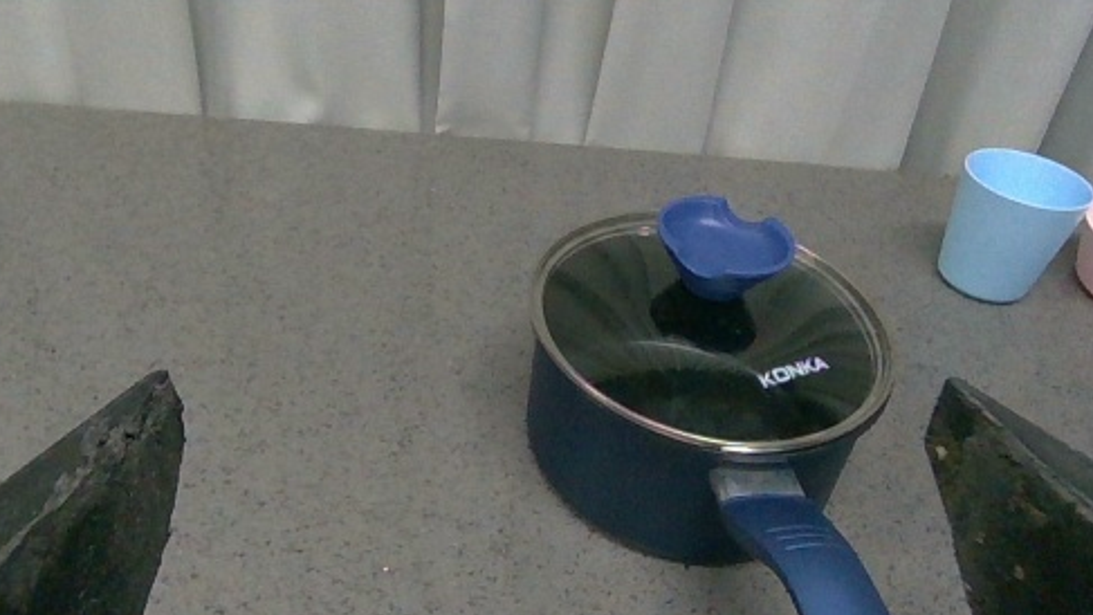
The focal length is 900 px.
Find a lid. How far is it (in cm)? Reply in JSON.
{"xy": [773, 371], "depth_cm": 37.6}
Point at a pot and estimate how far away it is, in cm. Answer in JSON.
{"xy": [714, 366], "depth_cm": 39.5}
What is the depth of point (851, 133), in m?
0.733
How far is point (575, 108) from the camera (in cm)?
73.6
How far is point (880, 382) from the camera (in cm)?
39.5
